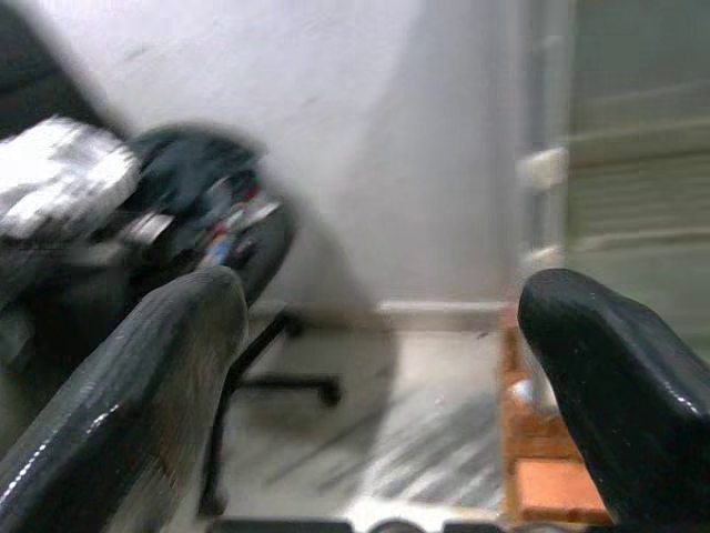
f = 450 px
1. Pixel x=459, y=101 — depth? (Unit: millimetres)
903 millimetres
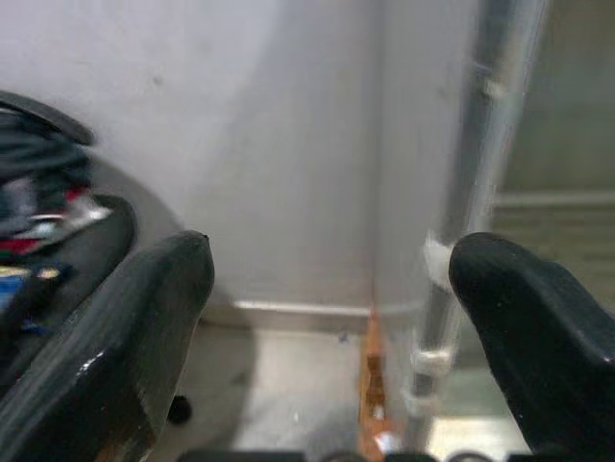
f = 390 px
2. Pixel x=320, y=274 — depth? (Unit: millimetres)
903 millimetres
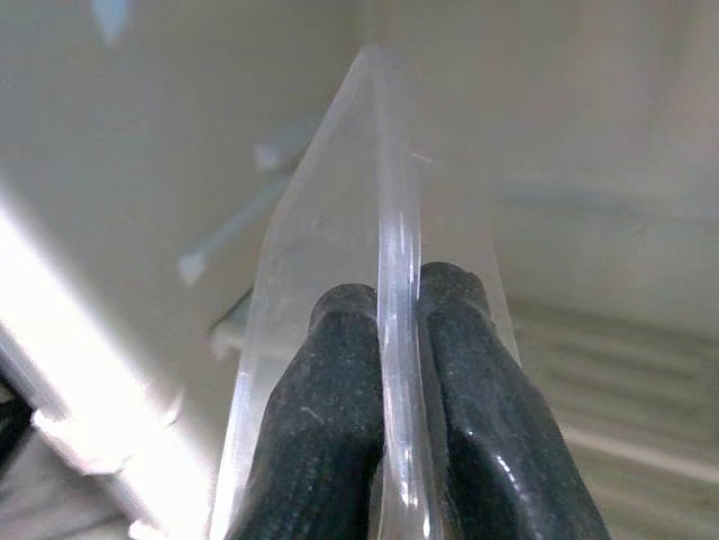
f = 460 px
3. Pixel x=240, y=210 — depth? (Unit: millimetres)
254 millimetres
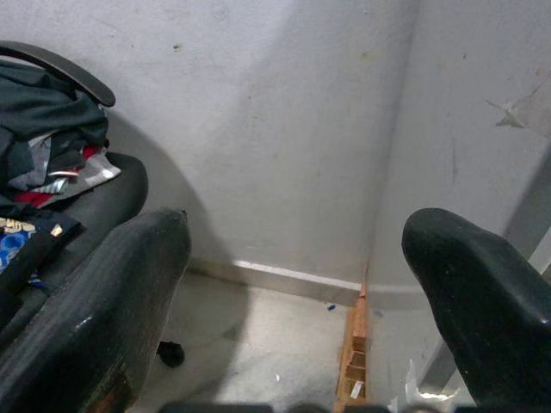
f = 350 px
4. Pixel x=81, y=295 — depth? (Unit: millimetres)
60 millimetres
